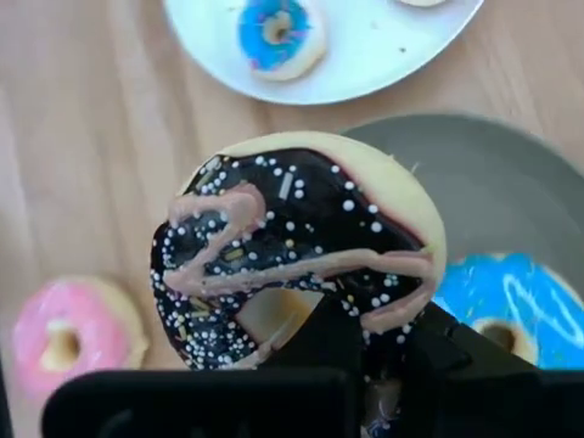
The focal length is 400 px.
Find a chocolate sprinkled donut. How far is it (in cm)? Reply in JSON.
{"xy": [286, 220], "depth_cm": 7.5}
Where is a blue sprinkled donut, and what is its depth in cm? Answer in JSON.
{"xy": [503, 293], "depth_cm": 17.3}
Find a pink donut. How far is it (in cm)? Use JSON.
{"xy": [78, 326], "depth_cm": 22.3}
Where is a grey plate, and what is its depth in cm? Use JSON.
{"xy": [518, 205], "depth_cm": 19.8}
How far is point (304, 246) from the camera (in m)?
0.075
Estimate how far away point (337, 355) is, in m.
0.062
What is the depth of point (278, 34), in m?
0.217
